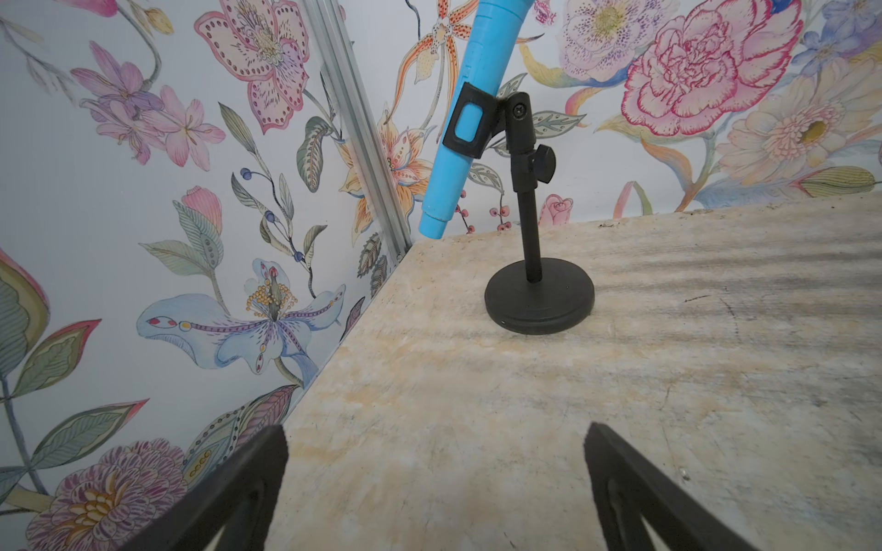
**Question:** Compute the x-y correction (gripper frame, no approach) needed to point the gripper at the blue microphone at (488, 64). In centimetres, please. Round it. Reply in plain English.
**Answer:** Aligning the claw with the blue microphone at (488, 64) in gripper coordinates takes 4 cm to the right and 11 cm up.

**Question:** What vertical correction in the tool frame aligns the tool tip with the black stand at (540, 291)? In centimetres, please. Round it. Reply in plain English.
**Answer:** For the arm to point straight at the black stand at (540, 291), its up/down shift in the gripper's frame is 8 cm down.

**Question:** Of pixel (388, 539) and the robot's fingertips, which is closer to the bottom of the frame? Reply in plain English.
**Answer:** Pixel (388, 539) is nearer the bottom of the frame than the robot's fingertips.

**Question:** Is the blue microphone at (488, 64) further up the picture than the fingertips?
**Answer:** Yes.

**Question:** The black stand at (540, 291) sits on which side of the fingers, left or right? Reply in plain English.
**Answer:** For alignment with the black stand at (540, 291), the direction of travel is right.

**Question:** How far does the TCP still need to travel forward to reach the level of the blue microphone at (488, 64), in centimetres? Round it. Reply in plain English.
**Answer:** The along-axis distance from the fingertips to the blue microphone at (488, 64) works out to 21 cm.

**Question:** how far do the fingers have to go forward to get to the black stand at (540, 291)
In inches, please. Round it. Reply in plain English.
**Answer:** For the fingertips to be even with the black stand at (540, 291), the arm must advance 8 in.

